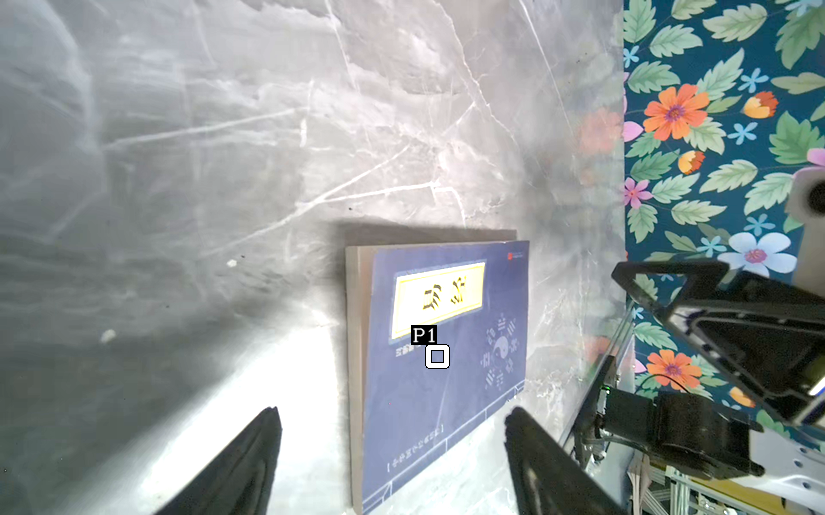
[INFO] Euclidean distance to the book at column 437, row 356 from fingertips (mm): 90
